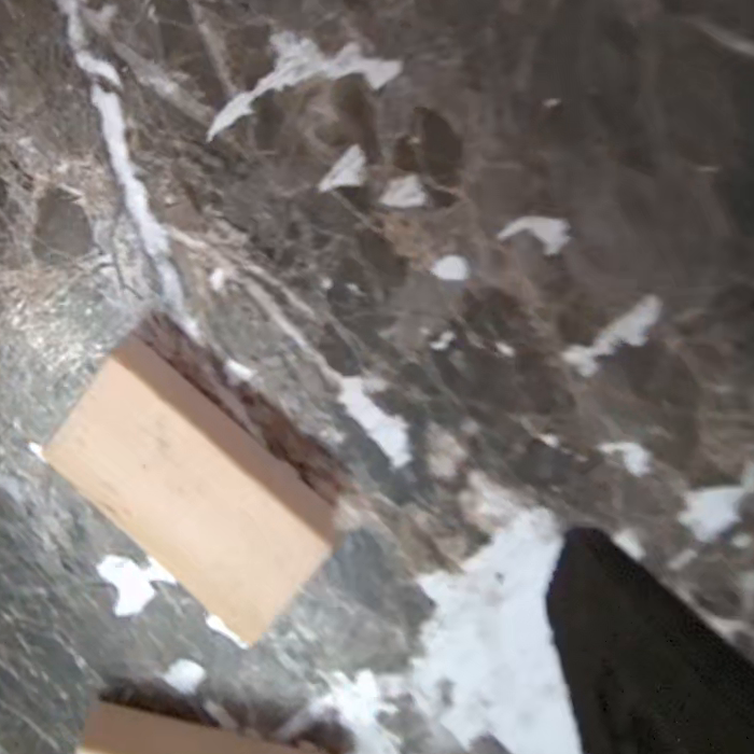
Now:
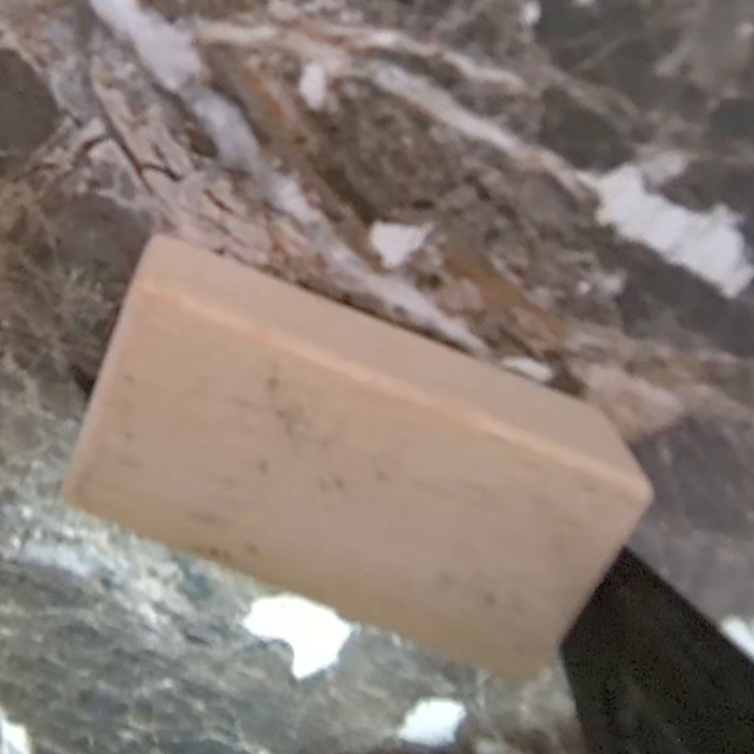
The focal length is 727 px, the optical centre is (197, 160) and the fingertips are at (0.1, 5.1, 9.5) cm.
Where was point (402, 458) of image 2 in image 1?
[212, 486]
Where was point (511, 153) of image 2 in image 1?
[302, 348]
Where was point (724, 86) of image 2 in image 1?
[409, 355]
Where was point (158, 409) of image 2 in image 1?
[102, 418]
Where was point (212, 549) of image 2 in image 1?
[106, 506]
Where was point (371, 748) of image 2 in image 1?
[145, 680]
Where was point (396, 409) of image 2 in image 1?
[215, 459]
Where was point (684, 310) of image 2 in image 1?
[371, 466]
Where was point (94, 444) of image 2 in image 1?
[69, 426]
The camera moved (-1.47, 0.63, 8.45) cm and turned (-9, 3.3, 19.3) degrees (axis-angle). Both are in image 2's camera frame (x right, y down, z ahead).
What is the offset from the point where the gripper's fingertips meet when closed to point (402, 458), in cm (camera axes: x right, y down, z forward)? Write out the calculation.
Same point in image 1: (212, 486)
Lens distortion: small, but non-square pixels can throw off triangulation
Depth: about 7.9 cm
Right of the camera: about 2.2 cm
Down from the camera: about 3.0 cm
Offset = (right, down, depth) - fingertips = (2.2, 3.0, 7.9) - (0.1, 5.1, 9.5) = (2.1, -2.1, -1.6) cm
Would closing now pinch that exact spot? no
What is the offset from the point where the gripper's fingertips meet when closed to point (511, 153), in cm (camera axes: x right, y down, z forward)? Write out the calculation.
Same point in image 1: (302, 348)
Lens distortion: small
Corrected for the turn = (302, 348) rotated by (9, -3.3, -19.3) degrees = (294, 194)
Parallax in x = 294 - 511 = -217 px
Pixels from centre = 294 - 197 = 97 px
Depth = (focal length * move right - pixels from centre * move ahead) / parallax = (727 * (-1.47) - 97 * 8.45) / (-217) = (-1068.69 - 819.65) / (-217) = -1888.34 / (-217) = 8.7 cm
Right of the camera = (x - centre x) * depth / focal length = (511 - 197) * 8.7 / 727 = 3.8 cm
Down from the camera = (y - centre y) * depth / focal length = (153 - 160) * 8.7 / 727 = -0.1 cm
Offset = (right, down, depth) - fingertips = (3.8, -0.1, 8.7) - (0.1, 5.1, 9.5) = (3.7, -5.2, -0.8) cm
Would closing now pinch that exact spot? no
